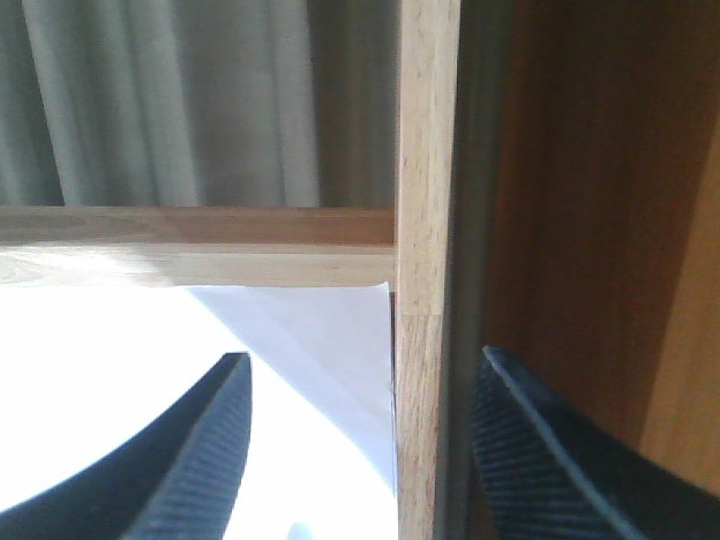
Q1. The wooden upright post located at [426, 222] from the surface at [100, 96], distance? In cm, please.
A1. 50.1

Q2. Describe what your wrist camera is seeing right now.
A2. A pale wooden frame, made of an upright and a horizontal rail, stands in front of a grey, curtain-like backdrop. A brightly lit white sheet or panel sits below the rail on the left, and a reddish-brown surface is on the right. Two dark, blurry gripper fingers reach in from the lower left and lower right.

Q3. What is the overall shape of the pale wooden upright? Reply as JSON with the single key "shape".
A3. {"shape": "long straight rectangular bar"}

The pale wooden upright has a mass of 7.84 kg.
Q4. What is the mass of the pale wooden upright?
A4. 7.84 kg

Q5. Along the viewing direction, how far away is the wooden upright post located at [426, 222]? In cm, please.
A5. 17.9

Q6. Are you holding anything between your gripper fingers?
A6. No, nothing is gripped between them.

